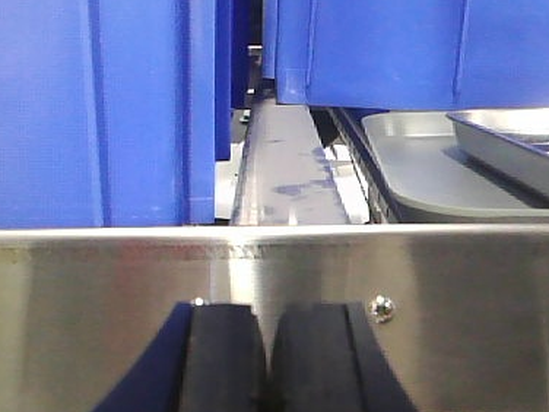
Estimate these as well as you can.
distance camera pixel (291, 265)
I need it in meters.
0.237 m

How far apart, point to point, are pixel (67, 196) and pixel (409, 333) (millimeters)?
125 mm

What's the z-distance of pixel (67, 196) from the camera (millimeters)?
252 mm

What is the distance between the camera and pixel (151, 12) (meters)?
0.237 m

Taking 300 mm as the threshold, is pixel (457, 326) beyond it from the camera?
nope

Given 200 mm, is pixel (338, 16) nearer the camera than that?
nope

